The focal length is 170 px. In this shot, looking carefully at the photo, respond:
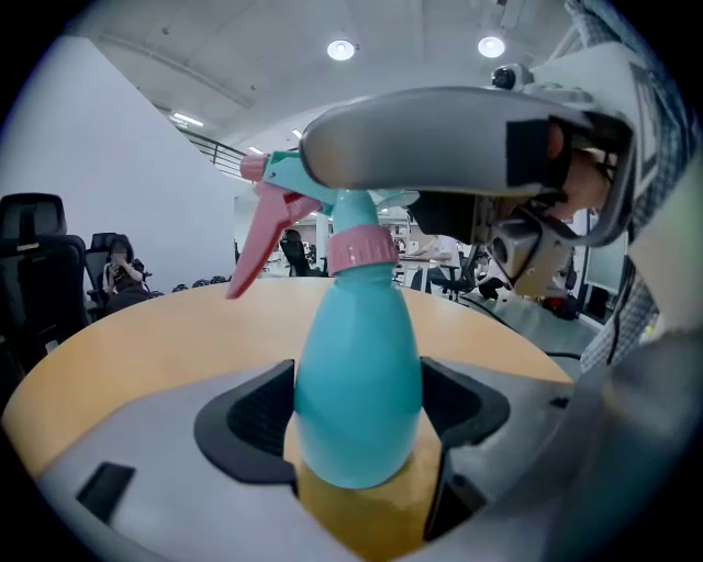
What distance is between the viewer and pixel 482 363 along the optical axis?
182 mm

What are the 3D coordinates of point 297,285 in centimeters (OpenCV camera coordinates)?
(-21.3, 2.2, 59.9)

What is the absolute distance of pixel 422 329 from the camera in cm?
29.2

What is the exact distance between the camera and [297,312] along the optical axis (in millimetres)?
358

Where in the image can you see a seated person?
[122,276]

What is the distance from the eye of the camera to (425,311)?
15.15 inches

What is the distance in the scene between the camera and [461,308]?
0.384 meters

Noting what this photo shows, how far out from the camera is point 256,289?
51.6 cm

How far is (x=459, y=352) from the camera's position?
8.36 inches

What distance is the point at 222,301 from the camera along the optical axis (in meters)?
0.387

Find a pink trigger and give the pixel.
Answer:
(255, 247)

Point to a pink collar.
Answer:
(363,251)

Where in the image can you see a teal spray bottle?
(357, 385)
